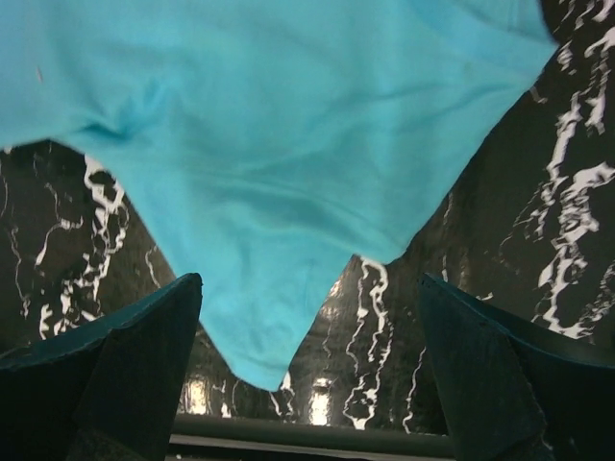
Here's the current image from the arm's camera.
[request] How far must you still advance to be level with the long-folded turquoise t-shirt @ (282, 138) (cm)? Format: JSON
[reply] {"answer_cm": 10.5}
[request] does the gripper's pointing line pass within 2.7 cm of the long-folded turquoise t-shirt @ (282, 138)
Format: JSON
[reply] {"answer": true}
